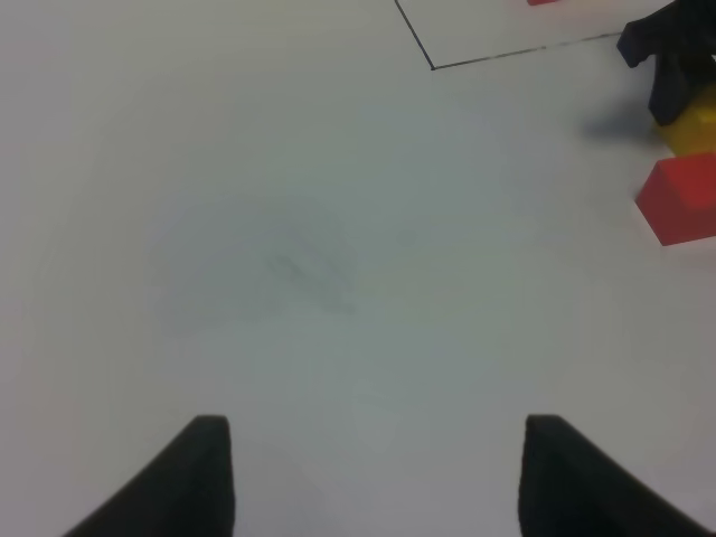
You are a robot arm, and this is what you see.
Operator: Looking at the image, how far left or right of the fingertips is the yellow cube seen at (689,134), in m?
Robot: 0.219 to the right
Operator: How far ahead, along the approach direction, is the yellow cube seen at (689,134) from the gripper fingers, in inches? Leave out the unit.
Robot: 14.1
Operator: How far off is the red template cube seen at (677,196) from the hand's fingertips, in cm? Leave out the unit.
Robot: 35.5
